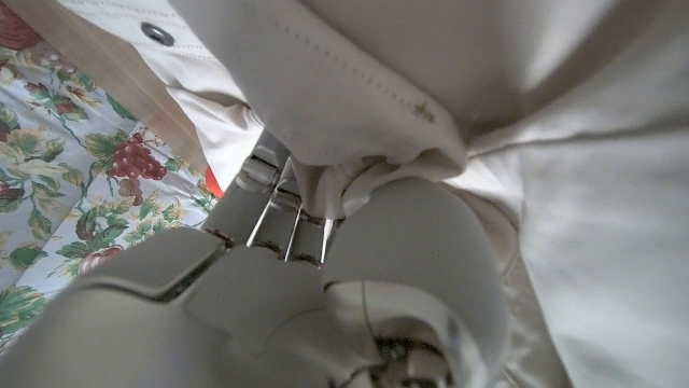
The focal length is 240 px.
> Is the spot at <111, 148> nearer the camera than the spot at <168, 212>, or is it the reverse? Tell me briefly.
Looks like the spot at <111, 148>.
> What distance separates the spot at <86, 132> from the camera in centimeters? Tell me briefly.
Looks like 40.1 centimeters.
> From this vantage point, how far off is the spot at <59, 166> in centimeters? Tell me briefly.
38.6 centimeters from the camera.
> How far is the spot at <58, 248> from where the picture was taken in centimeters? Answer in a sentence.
I'd say 38.6 centimeters.
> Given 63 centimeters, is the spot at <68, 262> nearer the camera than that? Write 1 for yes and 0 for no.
1
